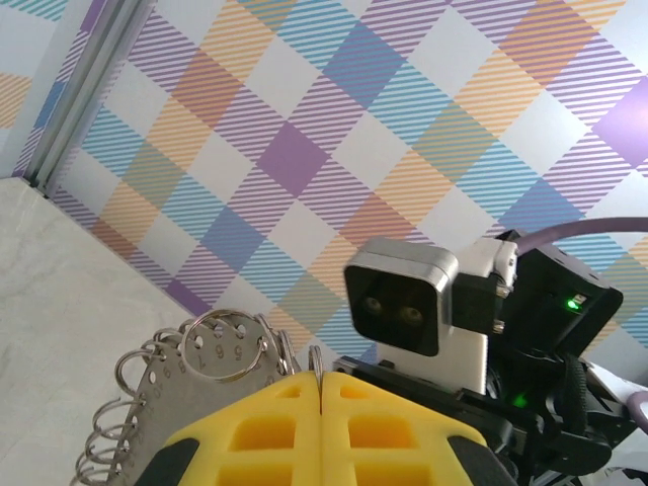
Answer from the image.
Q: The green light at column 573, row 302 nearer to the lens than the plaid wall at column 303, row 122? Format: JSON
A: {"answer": true}
